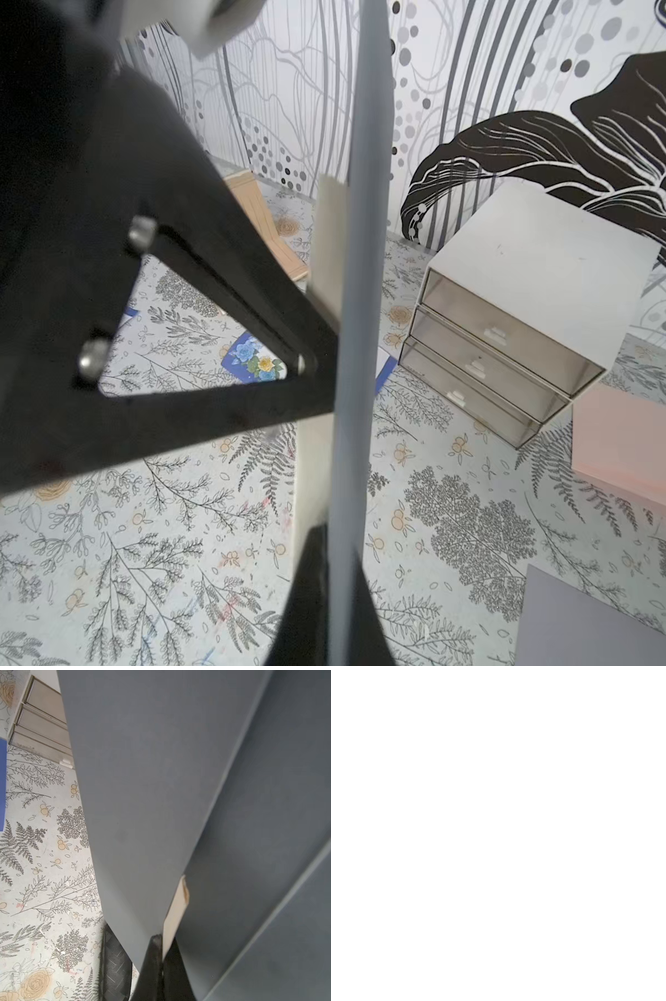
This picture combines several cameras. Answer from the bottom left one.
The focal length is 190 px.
(1) Estimate the gripper-frame move that brings the fingertips to the envelope at pixel (175,913). (Unit: cm) Round it.
Solution: Expressed in the hand's own frame, the displacement to the envelope at pixel (175,913) is 1 cm to the right, 3 cm up and 1 cm back.
